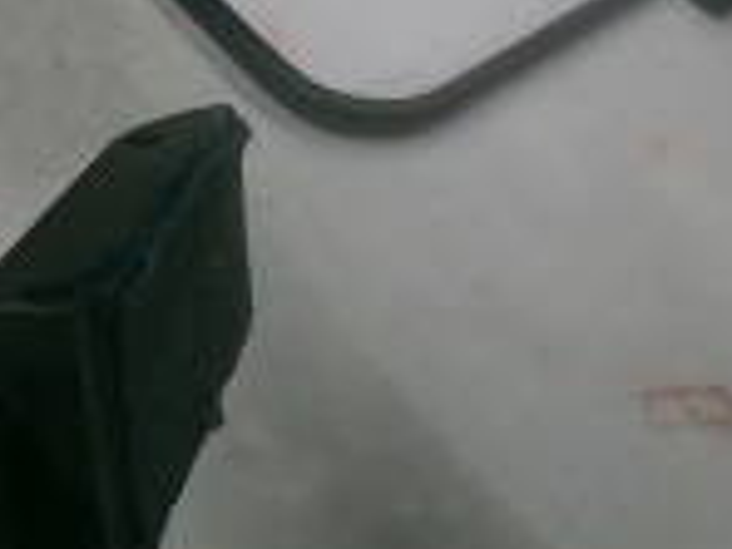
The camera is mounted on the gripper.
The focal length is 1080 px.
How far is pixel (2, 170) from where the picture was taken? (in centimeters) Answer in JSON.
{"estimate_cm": 15.0}
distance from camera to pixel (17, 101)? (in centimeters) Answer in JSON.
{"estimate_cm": 15.7}
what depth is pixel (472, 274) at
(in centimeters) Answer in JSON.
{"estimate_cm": 15.3}
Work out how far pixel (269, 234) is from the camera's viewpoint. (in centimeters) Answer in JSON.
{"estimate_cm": 15.1}
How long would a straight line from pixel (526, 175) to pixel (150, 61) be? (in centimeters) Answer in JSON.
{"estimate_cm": 5.9}
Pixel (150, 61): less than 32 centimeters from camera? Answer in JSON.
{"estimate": true}
